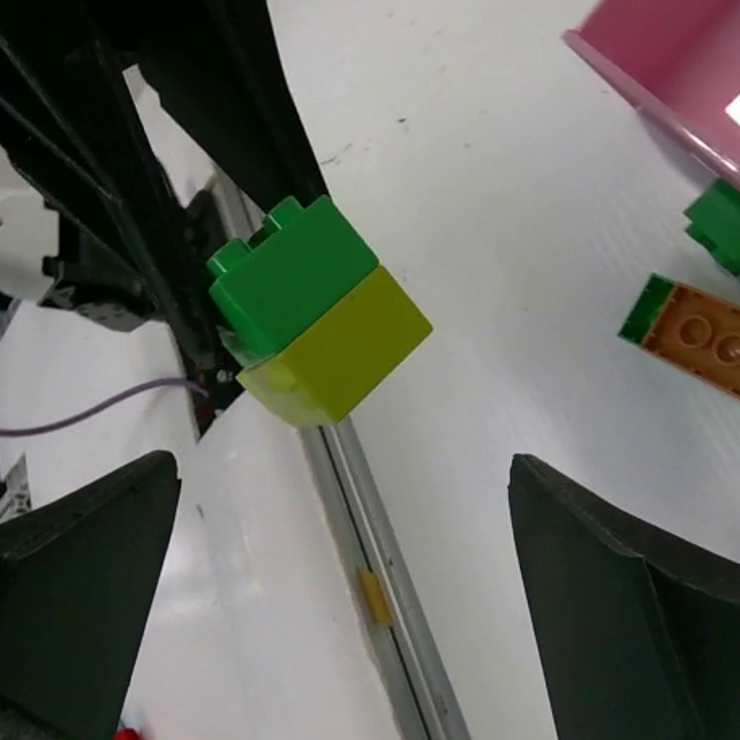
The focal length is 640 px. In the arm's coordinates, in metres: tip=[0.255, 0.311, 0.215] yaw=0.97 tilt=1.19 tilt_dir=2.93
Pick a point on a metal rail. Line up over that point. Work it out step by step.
Metal rail: at (376, 551)
Going straight down, the gripper lands at: (649, 480)
Offset right in the picture ≈ -0.173 m
Offset up in the picture ≈ -0.043 m
Picture right, in the arm's axes = (cos(yaw), sin(yaw)) = (cos(0.97), sin(0.97)) = (0.565, 0.825)
Picture up, in the arm's axes = (-sin(yaw), cos(yaw)) = (-0.825, 0.565)
Move = offset right × picture right + offset up × picture up = -0.173 × (0.565, 0.825) + (-0.043) × (-0.825, 0.565) = (-0.062, -0.167) m
Target = tip + move = (0.255, 0.311) + (-0.062, -0.167) = (0.193, 0.144) m
Distance to move = √((-0.062)² + (-0.167)²) = 0.178 m
Lined up already (within 0.02 m)? 0.178 ≥ 0.02, so no
